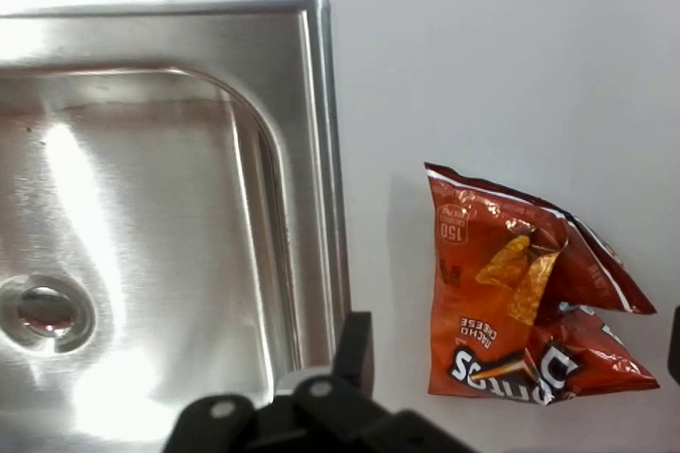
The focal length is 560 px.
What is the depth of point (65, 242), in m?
0.403
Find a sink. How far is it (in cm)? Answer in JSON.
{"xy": [312, 190], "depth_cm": 30.0}
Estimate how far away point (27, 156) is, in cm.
37.7
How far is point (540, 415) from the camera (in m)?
0.412
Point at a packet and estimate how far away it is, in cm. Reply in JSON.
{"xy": [489, 304], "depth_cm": 29.3}
